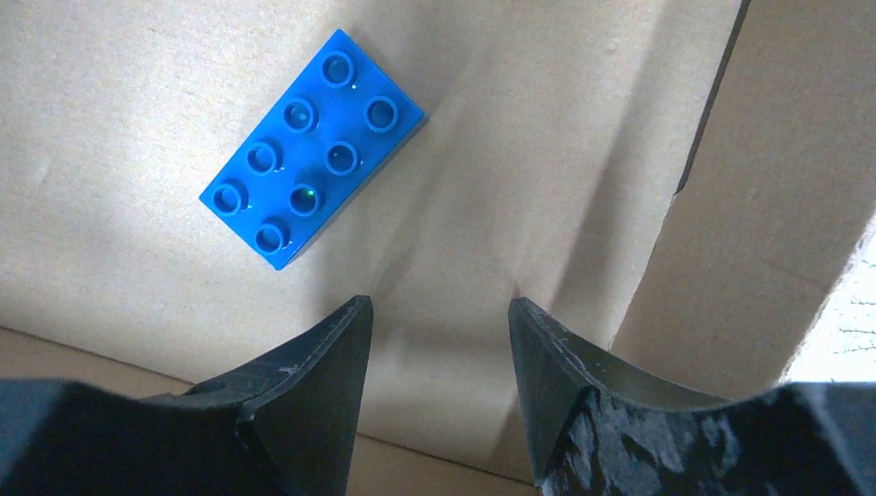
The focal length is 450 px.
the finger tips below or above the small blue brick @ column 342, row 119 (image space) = Below.
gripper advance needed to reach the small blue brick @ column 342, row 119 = 2.7 cm.
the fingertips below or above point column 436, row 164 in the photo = Below.
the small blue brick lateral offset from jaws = Left by 2.7 cm.
